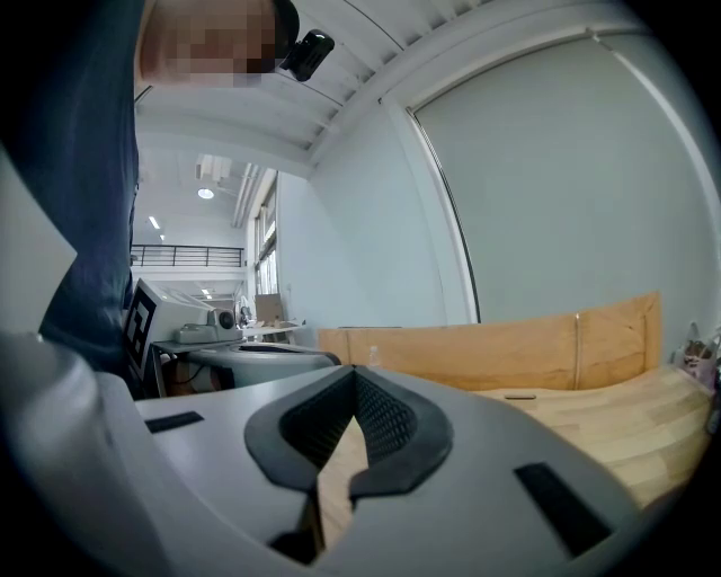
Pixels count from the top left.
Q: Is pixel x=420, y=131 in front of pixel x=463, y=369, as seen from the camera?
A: no
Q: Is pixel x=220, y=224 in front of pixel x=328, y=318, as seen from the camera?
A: no
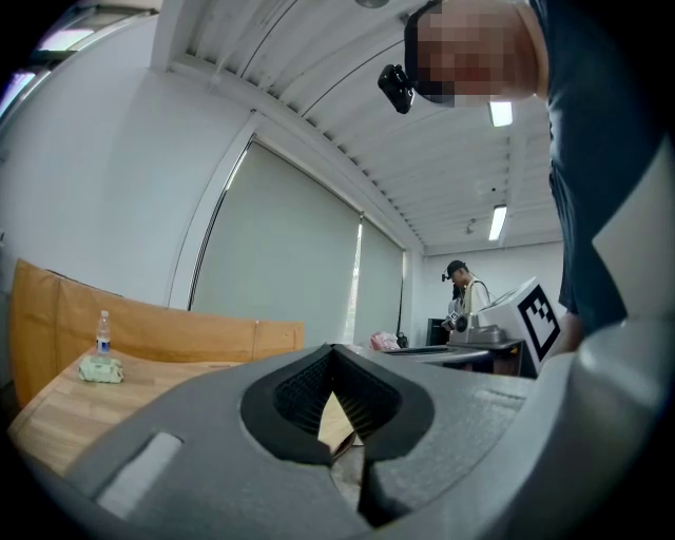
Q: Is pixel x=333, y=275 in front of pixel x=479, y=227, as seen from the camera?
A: yes
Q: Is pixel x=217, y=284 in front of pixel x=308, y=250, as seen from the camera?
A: yes
